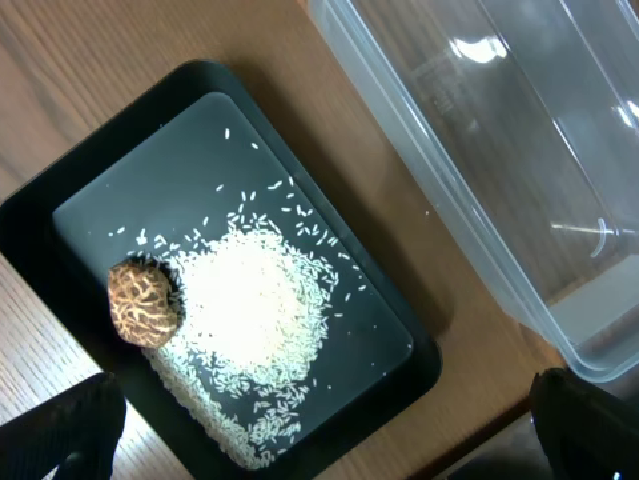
**How far sideways must you move the gripper to be aligned with the black tray located at (61, 218)? [m] A rough figure will do. Answer in JSON. Use signs: + is right.**
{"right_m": -0.19}

**Would the hand remain short of the black tray located at (61, 218) following a 0.1 m forward move along its axis? Answer in JSON.**
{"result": true}

